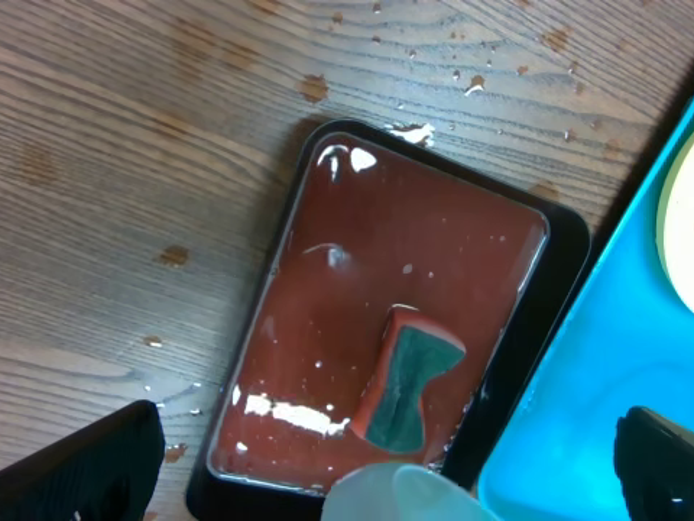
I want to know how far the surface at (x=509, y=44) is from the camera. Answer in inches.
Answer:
around 11.1 inches
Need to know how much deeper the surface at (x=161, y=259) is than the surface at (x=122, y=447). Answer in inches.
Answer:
around 8.4 inches
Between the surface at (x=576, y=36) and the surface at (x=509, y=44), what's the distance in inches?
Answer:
around 1.8 inches
